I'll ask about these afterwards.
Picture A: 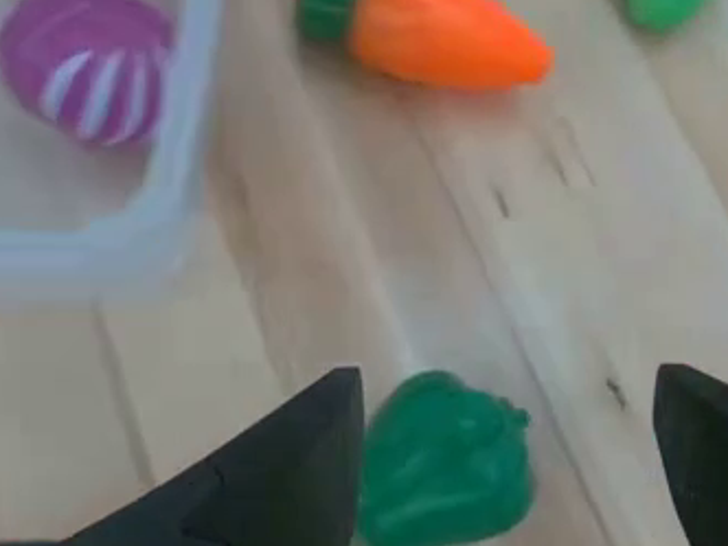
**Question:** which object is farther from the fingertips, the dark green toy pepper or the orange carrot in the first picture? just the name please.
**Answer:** the orange carrot

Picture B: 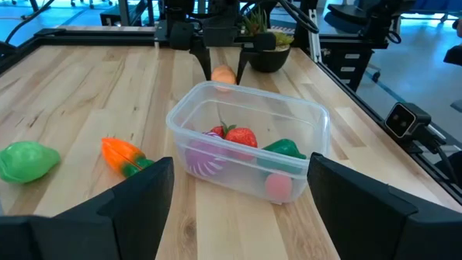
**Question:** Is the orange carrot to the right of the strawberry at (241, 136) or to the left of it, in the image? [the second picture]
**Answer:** left

